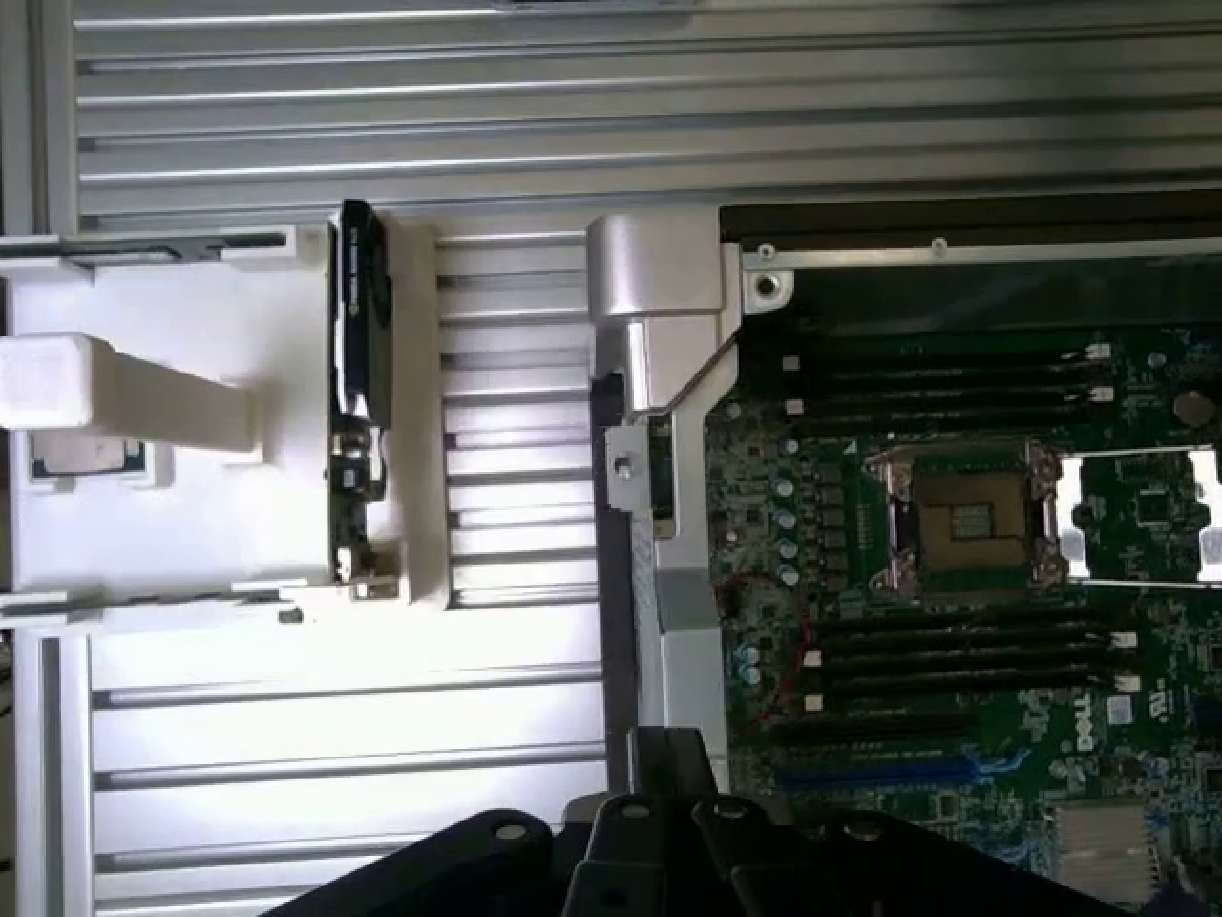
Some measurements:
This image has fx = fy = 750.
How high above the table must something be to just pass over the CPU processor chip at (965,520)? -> 19 mm
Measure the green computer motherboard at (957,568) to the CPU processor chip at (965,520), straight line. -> 23 mm
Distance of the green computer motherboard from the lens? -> 363 mm
